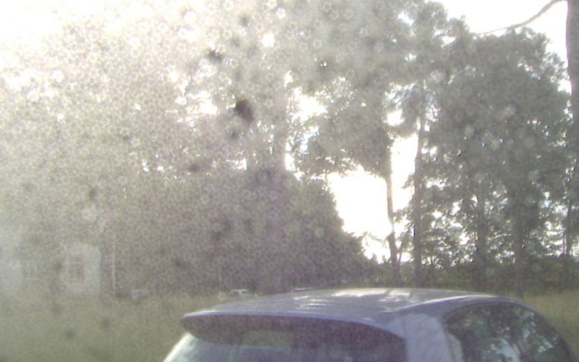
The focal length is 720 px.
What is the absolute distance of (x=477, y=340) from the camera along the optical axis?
10.4ft

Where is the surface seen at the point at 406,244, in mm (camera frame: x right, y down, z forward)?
(8474, 4393, 51220)

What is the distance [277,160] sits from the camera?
73.8 feet

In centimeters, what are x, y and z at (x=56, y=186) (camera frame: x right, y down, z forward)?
(-857, 23, 2731)

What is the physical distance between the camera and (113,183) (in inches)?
1005

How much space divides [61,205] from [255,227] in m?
8.45

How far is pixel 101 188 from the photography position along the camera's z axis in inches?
1229

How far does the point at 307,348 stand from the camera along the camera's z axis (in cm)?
288

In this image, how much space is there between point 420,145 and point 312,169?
28870mm

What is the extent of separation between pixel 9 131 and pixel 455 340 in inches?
1110

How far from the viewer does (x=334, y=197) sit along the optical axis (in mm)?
23205

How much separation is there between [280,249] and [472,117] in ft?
51.4

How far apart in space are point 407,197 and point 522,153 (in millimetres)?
9111

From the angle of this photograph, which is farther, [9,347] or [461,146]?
[461,146]

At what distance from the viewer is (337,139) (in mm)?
21181

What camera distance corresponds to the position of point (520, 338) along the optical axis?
12.0ft

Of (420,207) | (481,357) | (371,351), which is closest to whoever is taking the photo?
(371,351)

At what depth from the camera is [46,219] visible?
29.7 metres

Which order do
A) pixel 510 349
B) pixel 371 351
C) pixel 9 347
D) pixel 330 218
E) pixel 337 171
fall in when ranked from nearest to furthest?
pixel 371 351 → pixel 510 349 → pixel 9 347 → pixel 337 171 → pixel 330 218

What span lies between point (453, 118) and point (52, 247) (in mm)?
26089

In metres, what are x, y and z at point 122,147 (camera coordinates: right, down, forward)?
(-5.12, -0.95, 22.93)

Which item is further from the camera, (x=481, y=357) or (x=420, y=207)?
(x=420, y=207)
